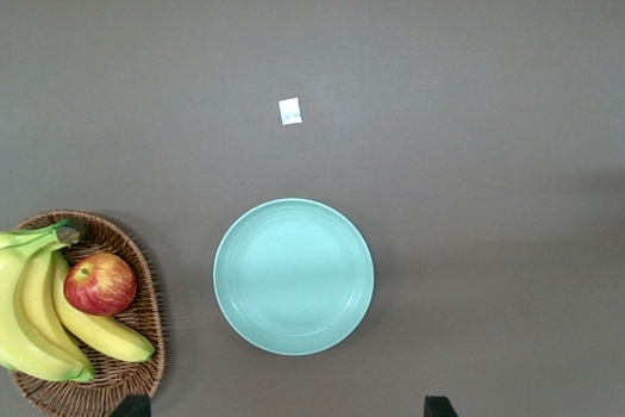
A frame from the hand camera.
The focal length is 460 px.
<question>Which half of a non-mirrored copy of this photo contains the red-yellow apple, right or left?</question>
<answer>Left</answer>
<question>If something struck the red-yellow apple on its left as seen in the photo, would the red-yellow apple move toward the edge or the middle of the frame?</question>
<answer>The middle</answer>
